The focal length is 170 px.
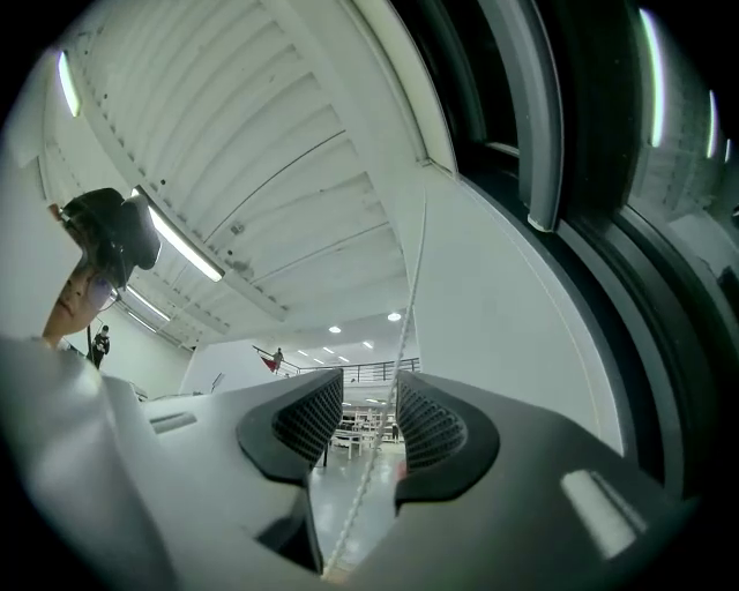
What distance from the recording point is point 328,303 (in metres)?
2.00

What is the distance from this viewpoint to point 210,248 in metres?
1.44

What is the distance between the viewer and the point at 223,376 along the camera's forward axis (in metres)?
3.41

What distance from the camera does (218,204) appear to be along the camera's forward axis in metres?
1.10

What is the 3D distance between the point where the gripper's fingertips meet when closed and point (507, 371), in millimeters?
173

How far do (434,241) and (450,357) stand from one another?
9.03 inches

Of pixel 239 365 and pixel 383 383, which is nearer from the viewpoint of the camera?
pixel 239 365

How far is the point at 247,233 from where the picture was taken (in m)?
1.34

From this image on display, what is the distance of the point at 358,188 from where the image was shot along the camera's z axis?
107.2cm

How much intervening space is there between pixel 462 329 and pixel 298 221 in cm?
139.0

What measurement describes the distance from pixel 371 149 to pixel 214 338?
4.43 m

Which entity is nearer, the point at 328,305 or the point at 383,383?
the point at 328,305

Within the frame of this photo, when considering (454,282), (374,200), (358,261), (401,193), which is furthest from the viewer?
(358,261)

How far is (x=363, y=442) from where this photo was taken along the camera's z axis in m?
4.51

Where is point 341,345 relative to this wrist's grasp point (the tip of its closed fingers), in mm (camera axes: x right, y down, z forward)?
(-848, 1693, 5008)

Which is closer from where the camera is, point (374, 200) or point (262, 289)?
point (374, 200)

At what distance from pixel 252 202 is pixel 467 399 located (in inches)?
62.61

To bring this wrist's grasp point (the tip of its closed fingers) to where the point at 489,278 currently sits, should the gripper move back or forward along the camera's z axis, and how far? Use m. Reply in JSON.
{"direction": "forward", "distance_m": 0.124}

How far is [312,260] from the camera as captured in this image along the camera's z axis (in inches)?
62.20

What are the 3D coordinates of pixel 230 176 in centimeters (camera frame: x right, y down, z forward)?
(-101.3, -82.3, 93.3)

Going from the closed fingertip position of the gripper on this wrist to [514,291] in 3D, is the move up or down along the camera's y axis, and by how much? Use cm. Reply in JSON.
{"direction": "up", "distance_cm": 4.9}

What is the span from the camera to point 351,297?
6.237ft

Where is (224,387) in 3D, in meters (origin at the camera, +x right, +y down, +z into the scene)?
(-3.736, 2.556, 3.359)

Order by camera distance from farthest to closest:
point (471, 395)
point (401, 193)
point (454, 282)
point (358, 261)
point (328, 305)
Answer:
point (328, 305), point (358, 261), point (401, 193), point (454, 282), point (471, 395)

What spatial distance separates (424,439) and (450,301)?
0.20m

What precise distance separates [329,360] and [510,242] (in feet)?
19.96

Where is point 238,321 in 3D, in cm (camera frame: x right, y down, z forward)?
(-234.8, 59.3, 266.7)
